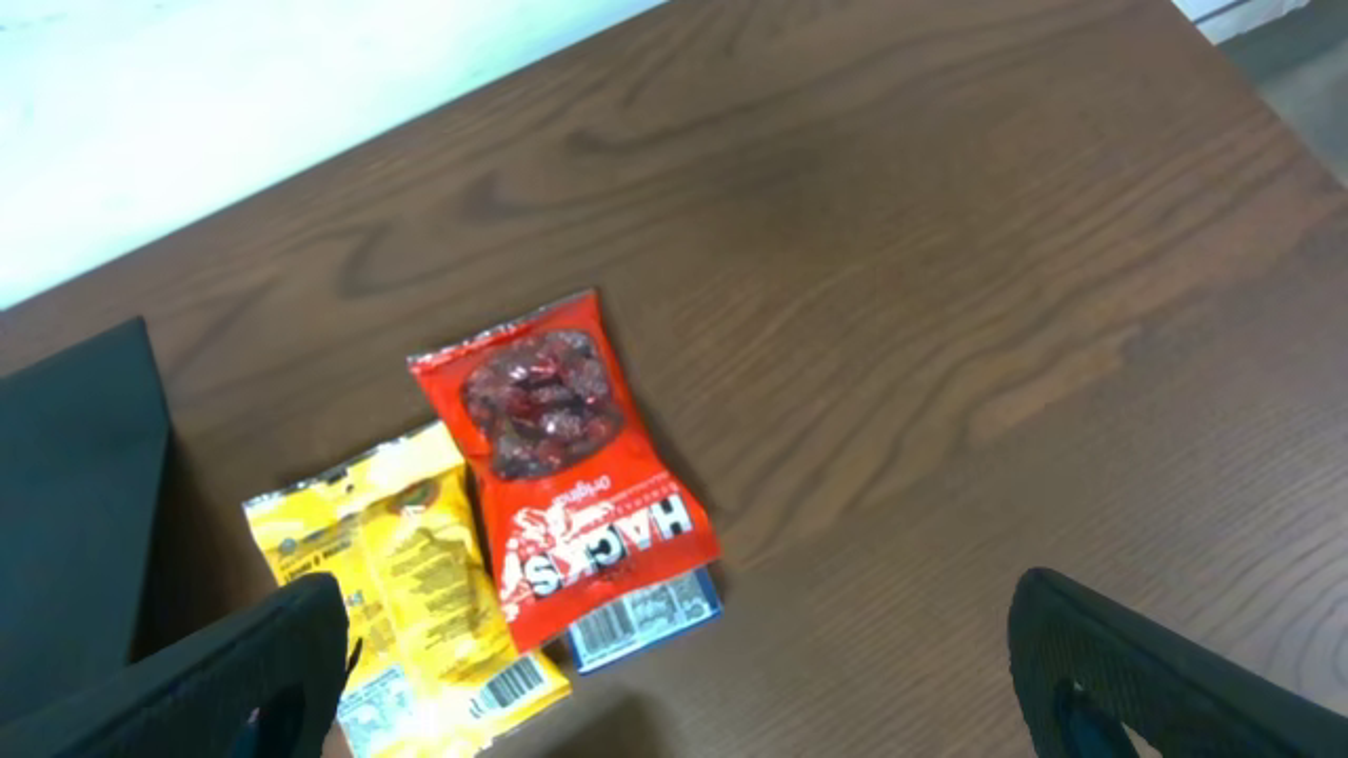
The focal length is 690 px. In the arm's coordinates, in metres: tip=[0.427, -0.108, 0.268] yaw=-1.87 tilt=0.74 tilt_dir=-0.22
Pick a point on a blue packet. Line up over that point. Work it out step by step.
Blue packet: at (658, 611)
Where the gripper would land: (705, 604)
Error right in the image: about -0.024 m
Error up in the image: about -0.004 m
Image right, in the arm's axes = (cos(yaw), sin(yaw)) = (cos(-1.87), sin(-1.87)) = (-0.295, -0.956)
Image up, in the arm's axes = (-sin(yaw), cos(yaw)) = (0.956, -0.295)
Move = error right * image right + error up * image up = -0.024 * (-0.295, -0.956) + (-0.004) * (0.956, -0.295) = (0.003, 0.024) m
Goal = tip + move = (0.427, -0.108) + (0.003, 0.024) = (0.430, -0.084) m
Length of the move = sqrt(0.003^2 + 0.024^2) = 0.024 m
Lined up before the move (within 0.02 m)? 0.024 >= 0.02, so no
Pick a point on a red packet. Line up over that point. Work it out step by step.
Red packet: at (597, 523)
Where the gripper would land: (705, 604)
Error right in the image: about -0.055 m
Error up in the image: about 0.039 m
Image right, in the arm's axes = (cos(yaw), sin(yaw)) = (cos(-1.87), sin(-1.87)) = (-0.295, -0.956)
Image up, in the arm's axes = (-sin(yaw), cos(yaw)) = (0.956, -0.295)
Move = error right * image right + error up * image up = -0.055 * (-0.295, -0.956) + 0.039 * (0.956, -0.295) = (0.054, 0.041) m
Goal = tip + move = (0.427, -0.108) + (0.054, 0.041) = (0.481, -0.067) m
Length of the move = sqrt(0.054^2 + 0.041^2) = 0.068 m
Lined up before the move (within 0.02 m)? 0.068 >= 0.02, so no
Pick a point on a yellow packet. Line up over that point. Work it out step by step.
Yellow packet: at (371, 523)
Where the gripper would land: (705, 604)
Error right in the image: about -0.171 m
Error up in the image: about 0.038 m
Image right, in the arm's axes = (cos(yaw), sin(yaw)) = (cos(-1.87), sin(-1.87)) = (-0.295, -0.956)
Image up, in the arm's axes = (-sin(yaw), cos(yaw)) = (0.956, -0.295)
Move = error right * image right + error up * image up = -0.171 * (-0.295, -0.956) + 0.038 * (0.956, -0.295) = (0.087, 0.152) m
Goal = tip + move = (0.427, -0.108) + (0.087, 0.152) = (0.514, 0.044) m
Length of the move = sqrt(0.087^2 + 0.152^2) = 0.175 m
Lined up before the move (within 0.02 m)? 0.175 >= 0.02, so no
